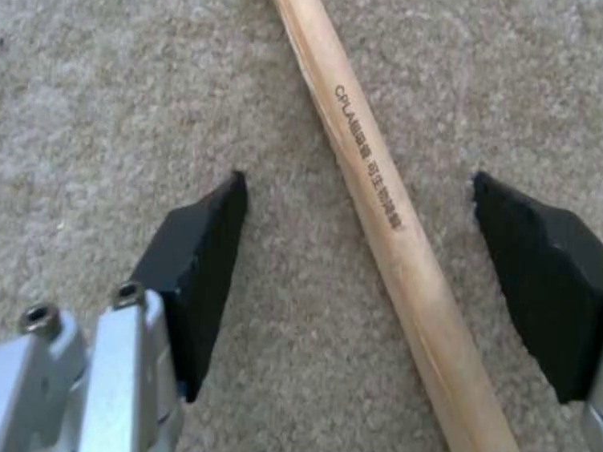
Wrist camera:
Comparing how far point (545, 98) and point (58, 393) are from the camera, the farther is point (545, 98).
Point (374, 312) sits 14 cm from the camera.
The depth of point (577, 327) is 9 cm.
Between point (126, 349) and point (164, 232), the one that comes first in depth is point (126, 349).
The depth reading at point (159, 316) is 9 cm.
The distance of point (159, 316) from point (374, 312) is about 8 cm.
